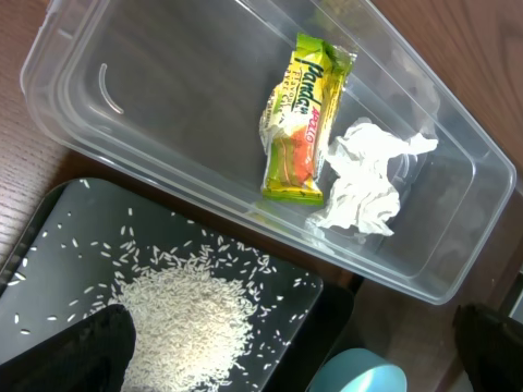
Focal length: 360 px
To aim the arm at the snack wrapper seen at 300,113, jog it six millimetres right and fifteen millimetres up.
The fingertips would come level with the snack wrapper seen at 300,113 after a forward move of one hundred seventy-nine millimetres.
